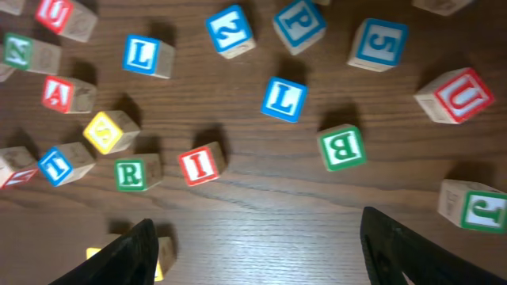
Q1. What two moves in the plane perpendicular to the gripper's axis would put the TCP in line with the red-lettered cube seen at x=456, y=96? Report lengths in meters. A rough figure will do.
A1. 0.15 m right and 0.02 m up

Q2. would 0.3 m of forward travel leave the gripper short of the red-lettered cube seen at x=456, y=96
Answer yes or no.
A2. No

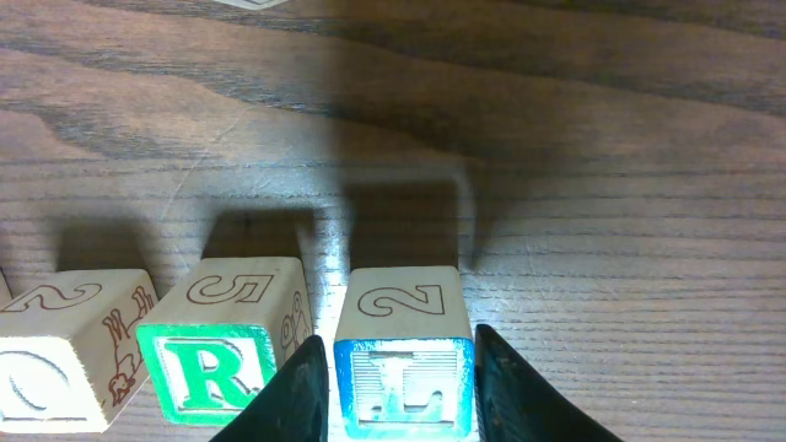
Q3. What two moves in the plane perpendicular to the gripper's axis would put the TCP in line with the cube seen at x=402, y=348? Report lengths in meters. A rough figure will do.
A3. 0.00 m right and 0.01 m up

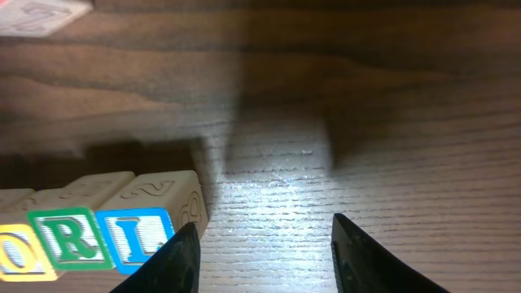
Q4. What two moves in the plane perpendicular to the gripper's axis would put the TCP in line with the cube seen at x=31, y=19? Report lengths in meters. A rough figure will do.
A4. 0.08 m left and 0.07 m up

